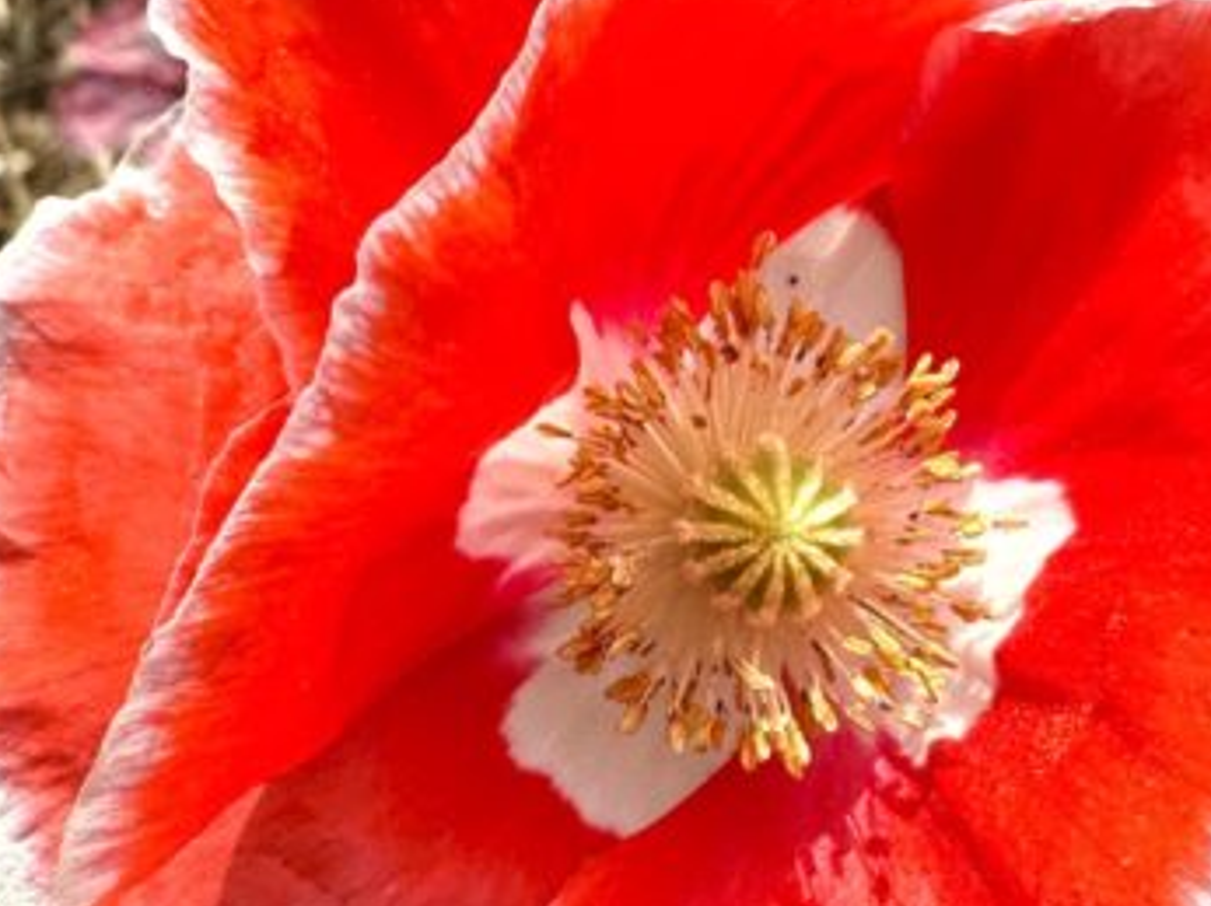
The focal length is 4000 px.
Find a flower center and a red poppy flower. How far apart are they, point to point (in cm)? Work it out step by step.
Flower center: at (768, 529), depth ~ 20.7 cm
Red poppy flower: at (771, 449), depth ~ 20.9 cm
Difference in the image plane ~ 0.4 cm
Depth difference = 20.9 - 20.7 = 0.2 cm
Distance = sqrt(difference in the image plane**2 + depth difference**2) = sqrt(0.4**2 + 0.2**2) = 0.4 cm
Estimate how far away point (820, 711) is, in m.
0.209
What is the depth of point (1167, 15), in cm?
19.3
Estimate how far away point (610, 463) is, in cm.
20.9
